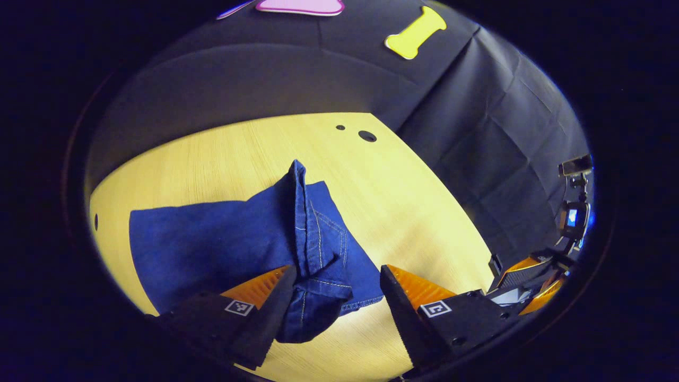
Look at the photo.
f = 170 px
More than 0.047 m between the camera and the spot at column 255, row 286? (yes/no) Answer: Yes
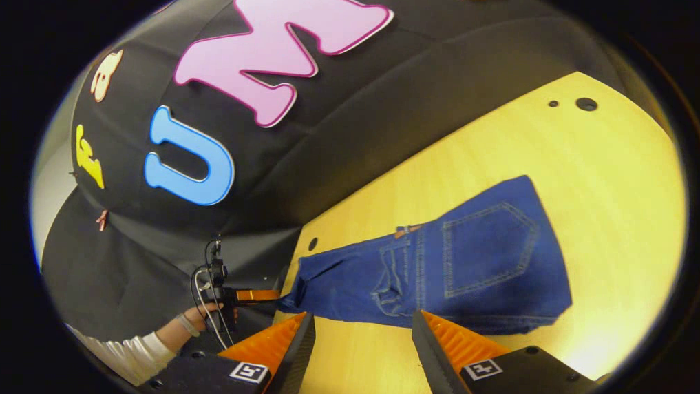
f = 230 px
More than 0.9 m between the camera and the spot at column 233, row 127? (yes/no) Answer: No
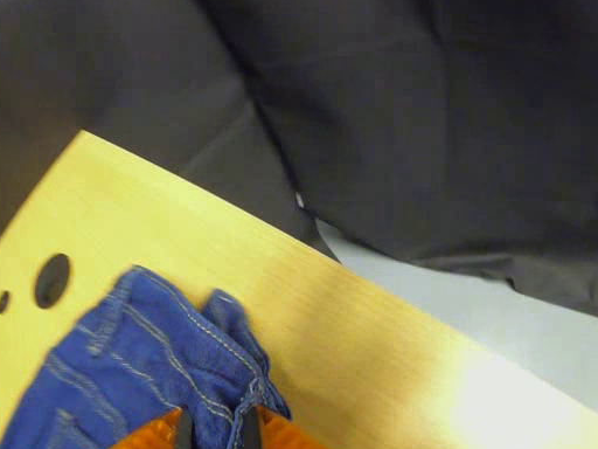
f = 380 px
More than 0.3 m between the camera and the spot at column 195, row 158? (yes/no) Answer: Yes
